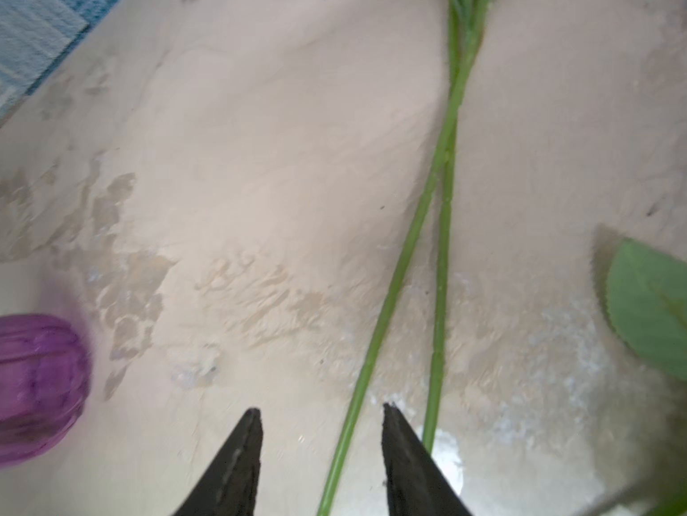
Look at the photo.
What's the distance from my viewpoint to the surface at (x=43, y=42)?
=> Estimated at 314mm.
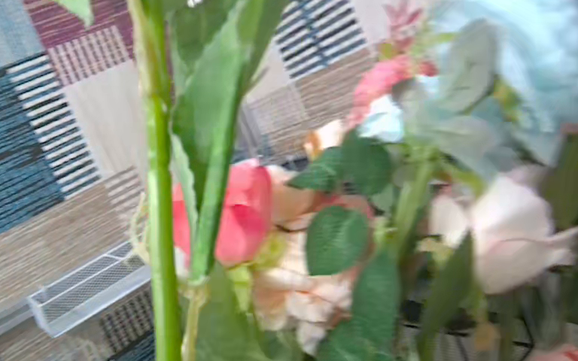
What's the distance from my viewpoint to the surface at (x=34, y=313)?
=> Estimated at 661mm.
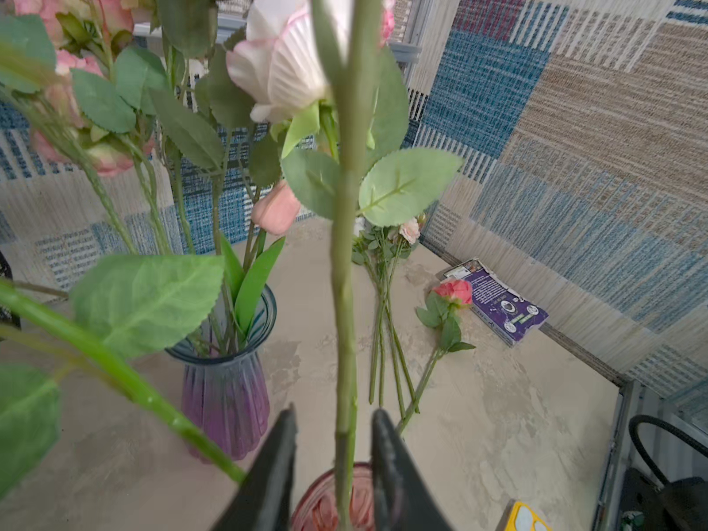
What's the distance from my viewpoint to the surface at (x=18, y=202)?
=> Estimated at 372mm.
